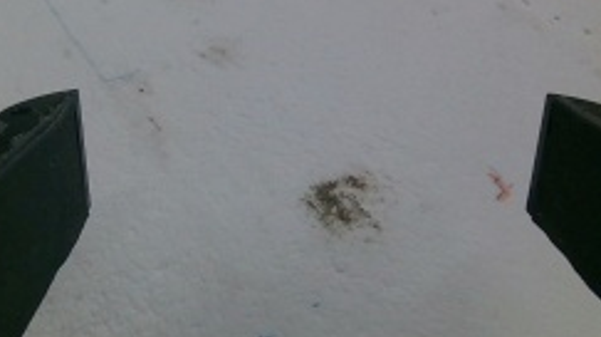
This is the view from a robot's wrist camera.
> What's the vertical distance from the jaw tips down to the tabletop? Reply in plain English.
The drop is 5.1 cm.
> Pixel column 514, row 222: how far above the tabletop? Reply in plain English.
Its height is 0.0 cm.
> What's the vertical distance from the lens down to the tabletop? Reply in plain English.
It's 13.5 cm up.
